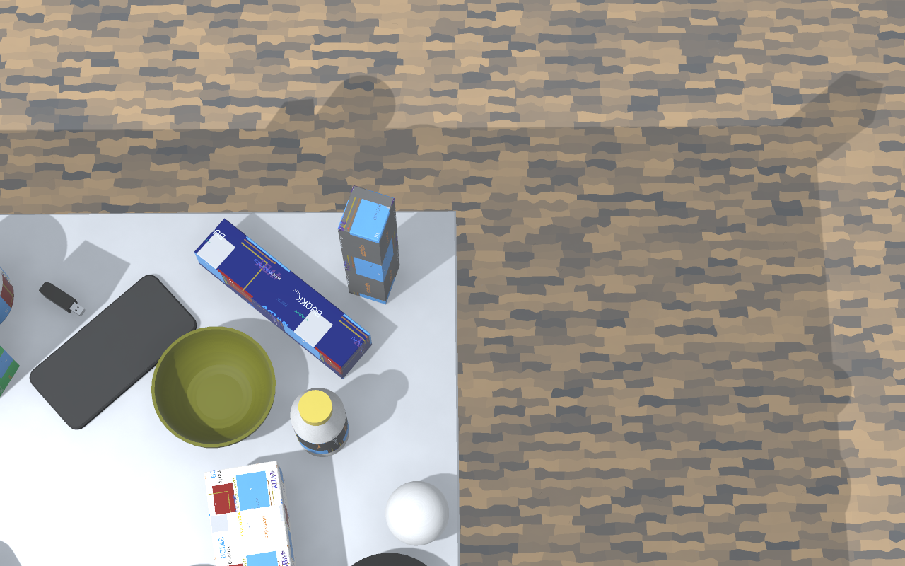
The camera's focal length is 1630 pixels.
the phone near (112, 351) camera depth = 156 centimeters
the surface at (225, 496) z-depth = 146 centimeters
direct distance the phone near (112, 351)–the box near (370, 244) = 31 centimeters
